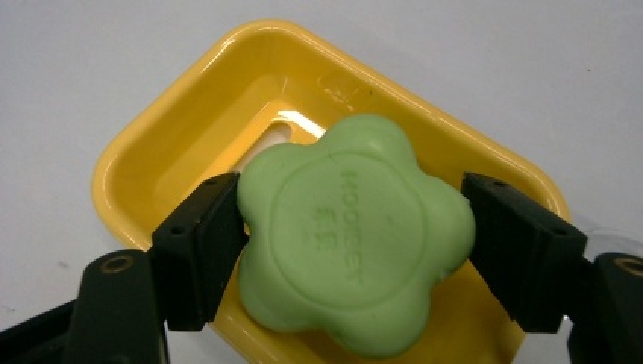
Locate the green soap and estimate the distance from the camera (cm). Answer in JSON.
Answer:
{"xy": [352, 231], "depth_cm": 8.2}

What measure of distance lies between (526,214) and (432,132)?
43 mm

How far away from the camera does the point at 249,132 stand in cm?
13.4

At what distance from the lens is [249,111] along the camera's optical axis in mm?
135

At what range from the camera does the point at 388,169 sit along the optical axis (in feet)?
0.28

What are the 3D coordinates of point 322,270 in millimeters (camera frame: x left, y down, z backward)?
(0, 22, -80)

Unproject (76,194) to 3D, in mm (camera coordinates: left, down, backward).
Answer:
(102, 6, -137)

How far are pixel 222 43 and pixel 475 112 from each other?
0.357 feet

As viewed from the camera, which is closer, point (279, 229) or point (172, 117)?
point (279, 229)

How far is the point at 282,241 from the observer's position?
8.2cm

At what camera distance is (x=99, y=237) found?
0.13 m

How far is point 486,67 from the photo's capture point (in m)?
0.15

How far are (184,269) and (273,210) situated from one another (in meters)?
0.02

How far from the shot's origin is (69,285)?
0.12 metres

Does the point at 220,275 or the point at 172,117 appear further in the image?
the point at 172,117

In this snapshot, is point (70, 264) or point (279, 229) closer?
point (279, 229)

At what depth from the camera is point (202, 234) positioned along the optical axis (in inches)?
2.67

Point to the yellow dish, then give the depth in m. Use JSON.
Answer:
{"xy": [190, 129], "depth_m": 0.121}

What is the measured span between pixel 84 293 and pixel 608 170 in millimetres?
179
